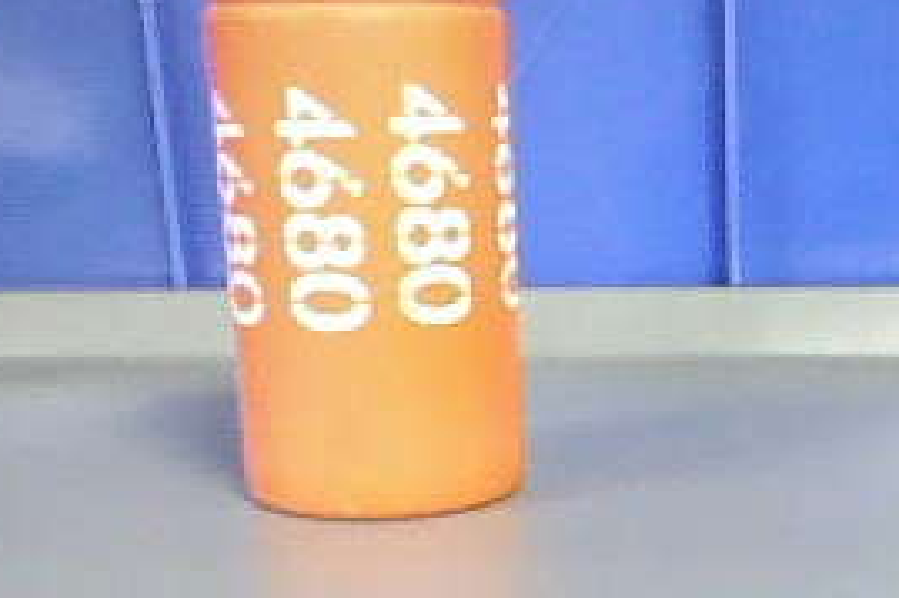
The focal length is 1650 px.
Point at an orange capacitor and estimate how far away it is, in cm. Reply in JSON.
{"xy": [362, 245], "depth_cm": 24.6}
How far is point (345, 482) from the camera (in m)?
0.259
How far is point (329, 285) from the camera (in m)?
0.248
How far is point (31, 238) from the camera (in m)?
0.415
